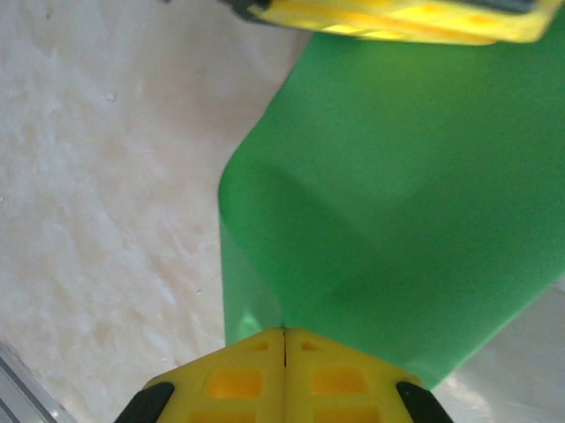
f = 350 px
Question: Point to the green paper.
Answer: (397, 194)

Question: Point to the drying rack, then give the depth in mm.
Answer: I don't see the drying rack anywhere in the frame.

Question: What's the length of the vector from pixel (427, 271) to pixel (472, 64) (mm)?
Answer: 59 millimeters.

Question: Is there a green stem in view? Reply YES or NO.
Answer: NO.

